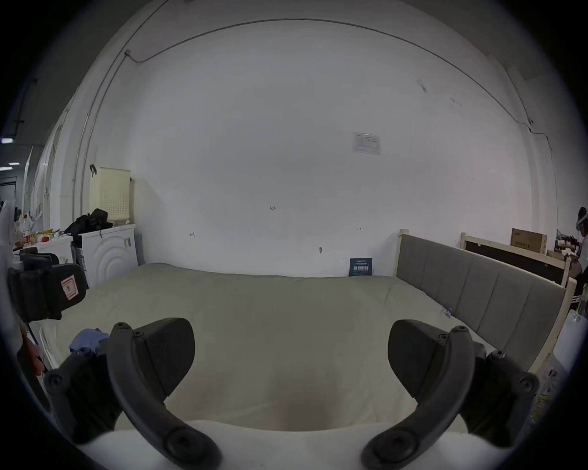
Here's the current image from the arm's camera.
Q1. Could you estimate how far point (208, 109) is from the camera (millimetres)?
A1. 1051 mm

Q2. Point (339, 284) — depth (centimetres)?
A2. 102.5 cm

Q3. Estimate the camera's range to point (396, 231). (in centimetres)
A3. 117.5 cm

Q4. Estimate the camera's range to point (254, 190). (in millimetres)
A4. 1150 mm

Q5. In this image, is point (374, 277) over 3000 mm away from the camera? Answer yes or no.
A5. no

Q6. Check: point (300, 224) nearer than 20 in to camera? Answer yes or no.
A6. no

